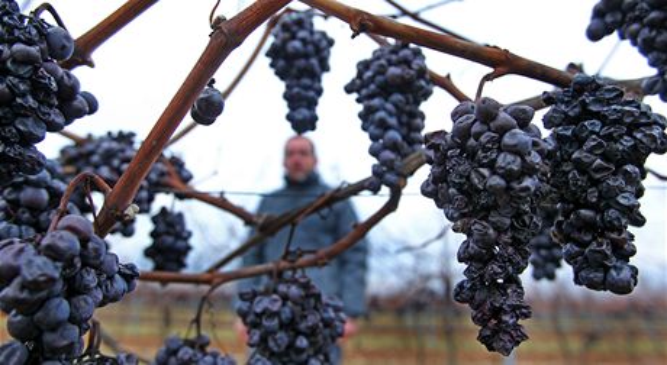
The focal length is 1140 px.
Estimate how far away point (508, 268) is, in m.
0.71
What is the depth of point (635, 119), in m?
0.75
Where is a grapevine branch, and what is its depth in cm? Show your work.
Location: (282, 262)
Edges: (139, 277), (398, 204)
Apparent span = √((398 − 139)² + (277 − 204)²) = 269 px
Real span ≈ 24.6 cm
Distance = focal length × real span / apparent span = 1140 × 24.6 / 269 = 104.3 cm
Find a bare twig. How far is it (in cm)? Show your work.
Location: (235, 78)
Edges: (170, 145), (283, 12)
Apparent span = √((283 − 170)² + (145 − 12)²) = 175 px
Real span ≈ 18.6 cm
Distance = focal length × real span / apparent span = 1140 × 18.6 / 175 = 121.2 cm
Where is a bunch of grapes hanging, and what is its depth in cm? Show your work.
Location: (489, 210)
Edges: (483, 97), (500, 352)
Apparent span = √((500 − 483)² + (352 − 97)²) = 256 px
Real span ≈ 16.0 cm
Distance = focal length × real span / apparent span = 1140 × 16.0 / 256 = 71.2 cm
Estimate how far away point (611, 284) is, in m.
0.73
